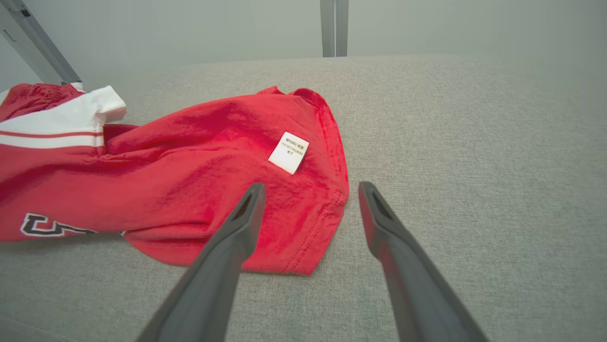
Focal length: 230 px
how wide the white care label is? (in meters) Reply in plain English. The white care label measures 0.025 m across.
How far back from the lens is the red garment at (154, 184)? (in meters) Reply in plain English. Measured from the camera, the red garment at (154, 184) is 0.197 m away.
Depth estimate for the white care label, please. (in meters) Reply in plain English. The distance from the camera to the white care label is 0.208 m.
